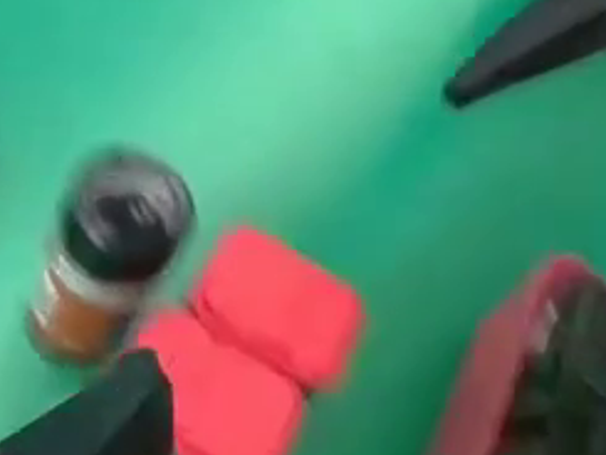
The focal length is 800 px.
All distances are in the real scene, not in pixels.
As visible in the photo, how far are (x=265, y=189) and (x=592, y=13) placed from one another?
0.950 feet

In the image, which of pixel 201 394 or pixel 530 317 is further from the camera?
pixel 530 317

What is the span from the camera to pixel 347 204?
1.516 ft

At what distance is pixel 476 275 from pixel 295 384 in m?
0.211

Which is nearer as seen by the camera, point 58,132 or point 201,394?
point 201,394

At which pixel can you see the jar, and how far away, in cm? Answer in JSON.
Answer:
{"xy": [110, 246], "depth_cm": 26.6}

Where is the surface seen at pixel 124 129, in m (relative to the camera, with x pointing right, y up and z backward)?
(-0.094, 0.051, -0.422)

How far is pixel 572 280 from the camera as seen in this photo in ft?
1.316

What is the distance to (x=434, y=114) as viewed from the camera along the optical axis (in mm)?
531

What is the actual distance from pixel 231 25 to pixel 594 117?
0.291 m

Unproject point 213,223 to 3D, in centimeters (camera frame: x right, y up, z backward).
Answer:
(-4.7, 0.2, -41.8)

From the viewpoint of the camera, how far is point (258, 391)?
0.943 feet

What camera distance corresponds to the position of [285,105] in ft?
1.575

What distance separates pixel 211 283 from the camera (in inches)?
11.90

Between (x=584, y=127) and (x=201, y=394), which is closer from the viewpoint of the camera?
(x=201, y=394)

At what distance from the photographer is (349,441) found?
39.0 cm

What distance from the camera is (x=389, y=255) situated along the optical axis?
457mm

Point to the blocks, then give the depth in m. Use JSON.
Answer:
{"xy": [241, 367], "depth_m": 0.289}

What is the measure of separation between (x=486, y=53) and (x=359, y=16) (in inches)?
15.36
